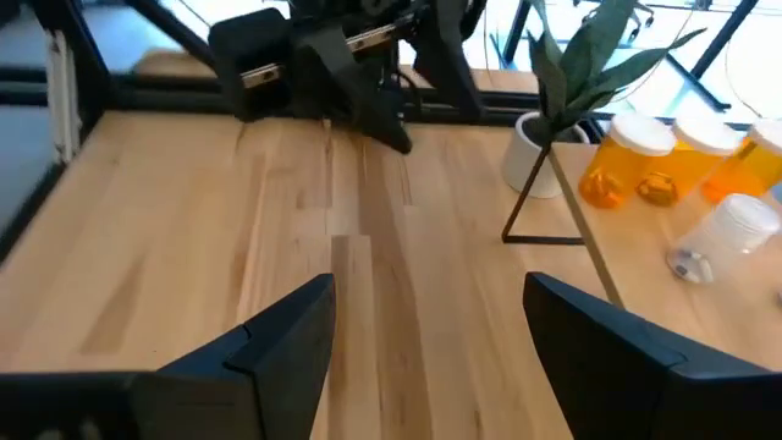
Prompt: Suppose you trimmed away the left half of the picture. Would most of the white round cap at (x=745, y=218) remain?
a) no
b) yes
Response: b) yes

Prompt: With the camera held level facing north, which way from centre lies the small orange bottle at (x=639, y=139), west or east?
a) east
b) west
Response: a) east

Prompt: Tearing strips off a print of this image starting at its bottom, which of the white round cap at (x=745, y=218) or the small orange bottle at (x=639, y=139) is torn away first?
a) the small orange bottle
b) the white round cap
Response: b) the white round cap

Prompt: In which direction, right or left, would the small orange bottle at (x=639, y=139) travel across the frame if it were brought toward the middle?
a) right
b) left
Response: b) left

